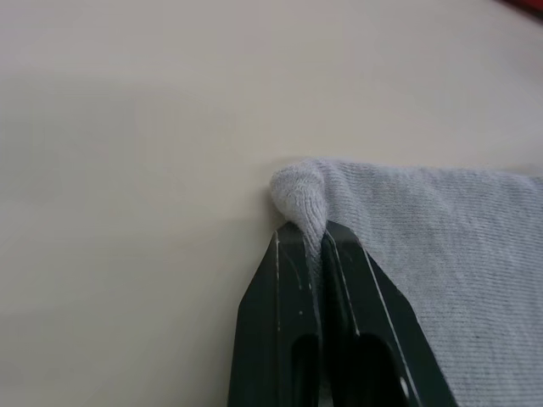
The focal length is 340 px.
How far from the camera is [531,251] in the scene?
0.351ft

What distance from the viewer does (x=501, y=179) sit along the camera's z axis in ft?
0.38

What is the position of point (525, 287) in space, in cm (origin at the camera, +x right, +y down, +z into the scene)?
(7.8, 2.6, 10.0)

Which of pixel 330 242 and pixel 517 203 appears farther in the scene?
pixel 517 203

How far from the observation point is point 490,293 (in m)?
0.10

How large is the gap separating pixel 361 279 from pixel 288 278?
0.01 metres

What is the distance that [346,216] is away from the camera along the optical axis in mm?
99

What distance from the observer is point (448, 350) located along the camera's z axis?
0.09 meters

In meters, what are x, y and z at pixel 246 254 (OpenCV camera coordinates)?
(-0.007, 0.014, 0.090)

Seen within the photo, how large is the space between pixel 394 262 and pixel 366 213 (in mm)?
17

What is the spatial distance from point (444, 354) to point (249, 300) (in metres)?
0.06

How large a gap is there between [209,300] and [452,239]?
0.246ft

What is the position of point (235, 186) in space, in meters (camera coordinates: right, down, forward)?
(-0.011, -0.005, 0.098)

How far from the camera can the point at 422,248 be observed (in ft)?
0.33

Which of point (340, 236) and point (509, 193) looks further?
point (509, 193)

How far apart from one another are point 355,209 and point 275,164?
0.03 metres

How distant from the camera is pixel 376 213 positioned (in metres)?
0.10

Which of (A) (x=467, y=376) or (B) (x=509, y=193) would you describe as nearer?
(A) (x=467, y=376)

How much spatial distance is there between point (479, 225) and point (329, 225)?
0.186ft

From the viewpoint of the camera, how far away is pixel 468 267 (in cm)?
9.9

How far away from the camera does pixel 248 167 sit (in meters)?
0.10
